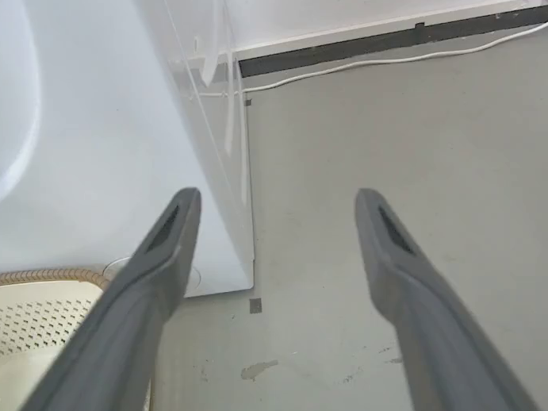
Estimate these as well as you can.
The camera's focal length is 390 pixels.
Let me know the depth of pixel (434,290).
Answer:
78 mm
What's nearer the camera in this picture, pixel (0,197) or pixel (135,63)?
Answer:
pixel (135,63)
distance from camera to pixel (10,239)?
Answer:
384 mm
